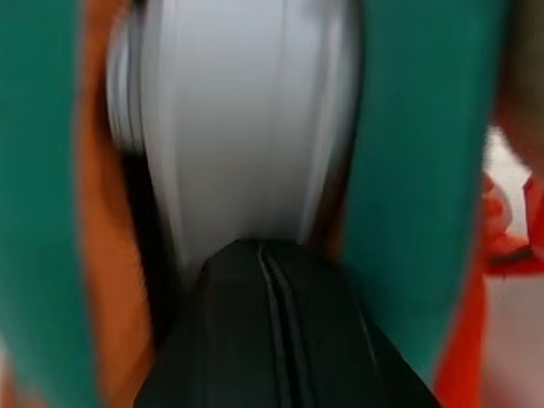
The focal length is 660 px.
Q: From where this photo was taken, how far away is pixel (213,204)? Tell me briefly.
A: Maybe 8.3 cm.
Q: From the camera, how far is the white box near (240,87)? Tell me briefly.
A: It's 7.7 cm away.
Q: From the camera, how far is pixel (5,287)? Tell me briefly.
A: Pixel (5,287) sits about 7.8 cm away.
